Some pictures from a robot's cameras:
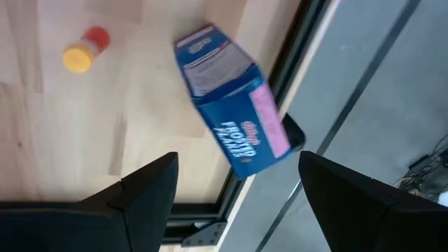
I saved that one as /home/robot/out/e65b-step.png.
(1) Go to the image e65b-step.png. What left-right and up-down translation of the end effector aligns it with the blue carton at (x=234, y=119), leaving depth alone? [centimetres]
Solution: left by 0.5cm and up by 1.6cm
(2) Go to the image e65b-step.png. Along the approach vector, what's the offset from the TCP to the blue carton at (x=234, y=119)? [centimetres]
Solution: 1.8cm
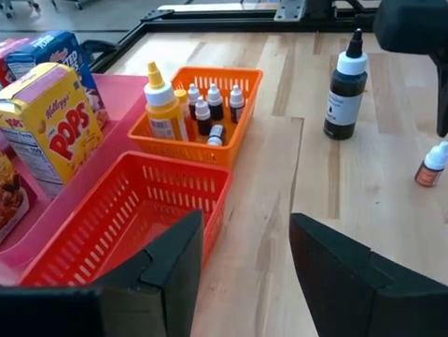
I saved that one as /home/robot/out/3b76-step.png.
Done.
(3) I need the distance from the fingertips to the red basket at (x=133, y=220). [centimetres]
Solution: 21.6cm
